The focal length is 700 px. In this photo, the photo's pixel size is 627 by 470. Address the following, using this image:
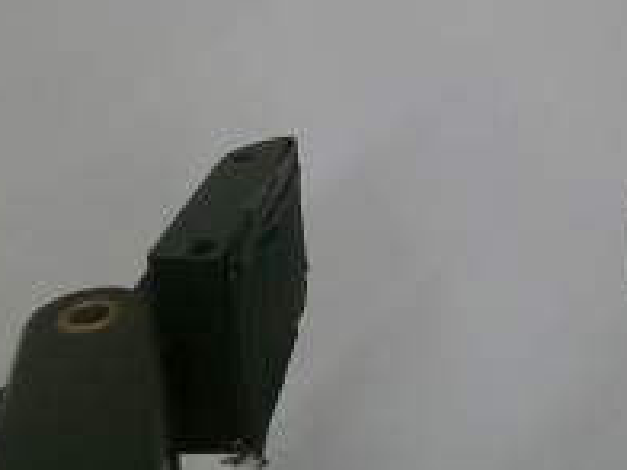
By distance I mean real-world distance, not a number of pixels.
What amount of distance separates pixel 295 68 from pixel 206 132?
34 millimetres

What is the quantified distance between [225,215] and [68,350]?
23mm

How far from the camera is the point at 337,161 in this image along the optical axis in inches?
7.60

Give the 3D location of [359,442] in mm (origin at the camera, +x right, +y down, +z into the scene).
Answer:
(11, 48, 163)

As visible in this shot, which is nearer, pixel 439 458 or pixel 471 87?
pixel 439 458

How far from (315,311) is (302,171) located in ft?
0.131

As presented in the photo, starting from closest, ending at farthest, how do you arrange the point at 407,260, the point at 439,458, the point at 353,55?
the point at 439,458 < the point at 407,260 < the point at 353,55

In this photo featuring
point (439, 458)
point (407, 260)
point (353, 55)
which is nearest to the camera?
point (439, 458)

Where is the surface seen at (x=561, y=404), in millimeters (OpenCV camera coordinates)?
(63, 43, 171)

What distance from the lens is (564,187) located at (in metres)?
0.197

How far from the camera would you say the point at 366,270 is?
0.181 m

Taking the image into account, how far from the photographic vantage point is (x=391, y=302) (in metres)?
0.178

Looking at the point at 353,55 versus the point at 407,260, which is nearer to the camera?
the point at 407,260

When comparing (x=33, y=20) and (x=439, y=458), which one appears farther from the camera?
(x=33, y=20)

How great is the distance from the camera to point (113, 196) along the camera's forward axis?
18.2 cm

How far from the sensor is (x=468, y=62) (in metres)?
0.213

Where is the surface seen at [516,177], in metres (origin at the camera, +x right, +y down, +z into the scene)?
(0.060, -0.017, 0.197)

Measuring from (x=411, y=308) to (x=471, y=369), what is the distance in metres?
0.022

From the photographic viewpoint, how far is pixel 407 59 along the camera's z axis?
0.211 meters

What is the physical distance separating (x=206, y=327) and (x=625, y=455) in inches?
5.22

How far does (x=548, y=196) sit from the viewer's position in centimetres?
19.5

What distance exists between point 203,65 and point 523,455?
0.135 meters

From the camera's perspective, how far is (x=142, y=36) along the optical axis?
203 mm
